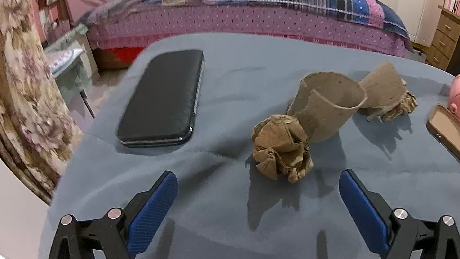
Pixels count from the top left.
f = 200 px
For the crumpled brown paper ball, the width is 0.041 m.
The direct distance between the crumpled brown paper ball @ x=283, y=152 and the black wallet-like case @ x=164, y=99 works out to 0.132 m.
Of the torn cardboard tube and the black wallet-like case, the camera is farther from the black wallet-like case.
Going straight from the bed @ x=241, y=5 to the blue-grey tablecloth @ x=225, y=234 covers 0.941 m.
